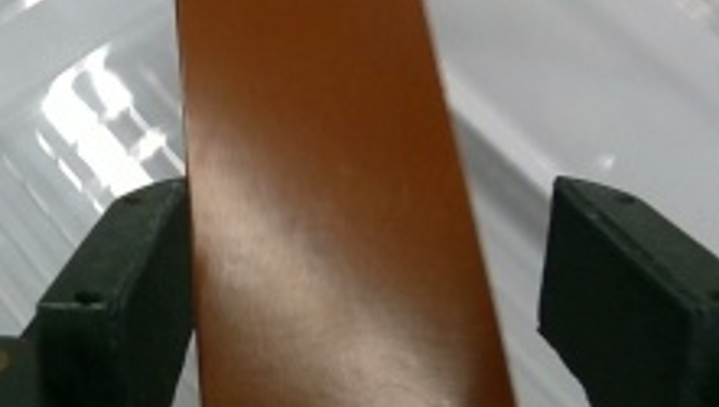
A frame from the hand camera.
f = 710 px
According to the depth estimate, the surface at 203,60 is 9.6 cm from the camera.
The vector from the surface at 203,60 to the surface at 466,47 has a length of 12.3 cm.
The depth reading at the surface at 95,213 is 17.3 cm.
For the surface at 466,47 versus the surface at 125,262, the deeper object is the surface at 466,47.
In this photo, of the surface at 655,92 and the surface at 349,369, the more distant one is the surface at 655,92.
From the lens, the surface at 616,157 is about 19.7 cm away.
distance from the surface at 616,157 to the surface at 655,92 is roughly 2.6 cm
